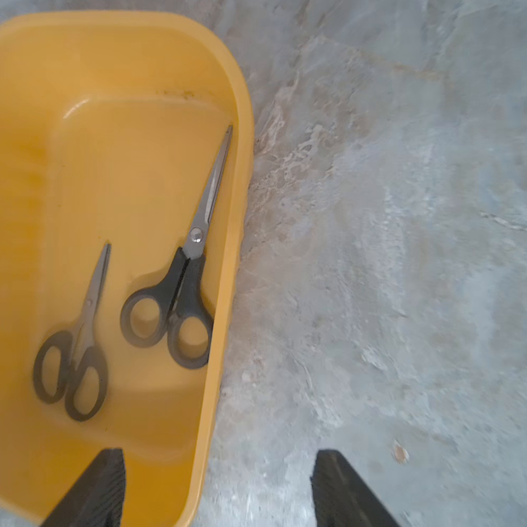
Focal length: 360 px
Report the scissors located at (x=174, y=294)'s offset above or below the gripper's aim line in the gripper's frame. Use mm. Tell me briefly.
Go 33 millimeters down.
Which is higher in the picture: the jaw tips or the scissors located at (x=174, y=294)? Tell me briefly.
The scissors located at (x=174, y=294) is higher in the picture.
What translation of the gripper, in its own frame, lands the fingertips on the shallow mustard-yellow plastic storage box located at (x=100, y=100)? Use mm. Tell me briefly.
Move 82 millimeters left, 71 millimeters up and 199 millimeters forward.
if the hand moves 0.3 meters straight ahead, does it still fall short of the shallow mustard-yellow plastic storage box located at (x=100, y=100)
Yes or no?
no
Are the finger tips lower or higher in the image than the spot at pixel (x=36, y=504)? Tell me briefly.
In the image, the finger tips appear higher than the spot at pixel (x=36, y=504).
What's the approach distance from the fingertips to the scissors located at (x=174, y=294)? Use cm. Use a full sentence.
The forward offset of the scissors located at (x=174, y=294) from the gripper's fingertips along the approach axis is 13.5 centimeters.
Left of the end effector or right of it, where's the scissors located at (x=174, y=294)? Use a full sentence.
Relative to the end effector, the scissors located at (x=174, y=294) falls on the left.
